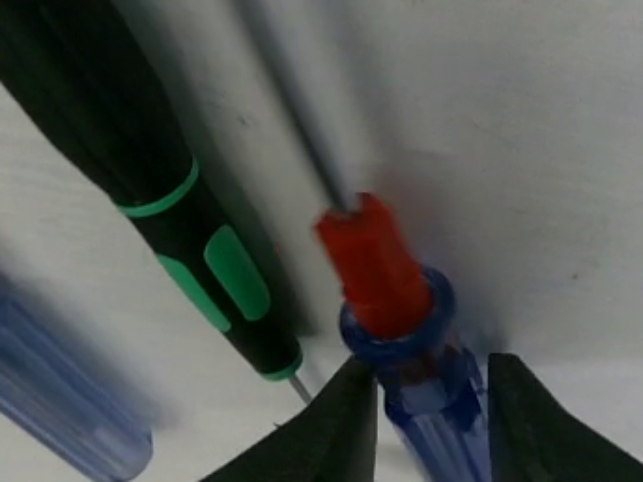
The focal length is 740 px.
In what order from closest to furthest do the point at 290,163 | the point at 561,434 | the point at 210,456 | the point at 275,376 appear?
the point at 561,434
the point at 290,163
the point at 275,376
the point at 210,456

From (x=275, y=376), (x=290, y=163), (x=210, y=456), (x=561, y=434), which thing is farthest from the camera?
(x=210, y=456)

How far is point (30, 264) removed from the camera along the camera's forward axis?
13.7 cm

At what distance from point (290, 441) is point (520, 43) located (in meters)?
0.062

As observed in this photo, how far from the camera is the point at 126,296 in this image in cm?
14.2

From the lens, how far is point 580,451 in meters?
0.087

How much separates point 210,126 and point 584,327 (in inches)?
3.16

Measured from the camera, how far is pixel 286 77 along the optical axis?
105 mm

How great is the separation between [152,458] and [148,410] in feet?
0.075

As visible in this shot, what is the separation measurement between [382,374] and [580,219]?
0.045m

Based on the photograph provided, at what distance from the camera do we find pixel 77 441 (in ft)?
0.518

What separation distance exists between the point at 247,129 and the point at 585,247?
0.198 feet

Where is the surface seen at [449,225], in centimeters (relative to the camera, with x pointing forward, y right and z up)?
(12.3, 2.2, 0.3)

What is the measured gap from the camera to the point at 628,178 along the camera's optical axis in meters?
0.112

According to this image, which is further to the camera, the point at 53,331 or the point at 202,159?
the point at 53,331

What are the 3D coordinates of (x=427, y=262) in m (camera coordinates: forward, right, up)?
(0.129, 0.019, -0.004)

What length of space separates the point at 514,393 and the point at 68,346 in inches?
3.54

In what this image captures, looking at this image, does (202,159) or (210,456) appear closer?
(202,159)

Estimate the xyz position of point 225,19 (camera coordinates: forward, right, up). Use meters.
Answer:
(0.100, -0.012, 0.029)

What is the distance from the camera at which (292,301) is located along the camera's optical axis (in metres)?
0.140

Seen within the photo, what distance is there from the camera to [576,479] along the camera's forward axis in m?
0.077

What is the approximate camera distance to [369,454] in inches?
5.01

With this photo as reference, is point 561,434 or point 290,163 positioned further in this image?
point 290,163
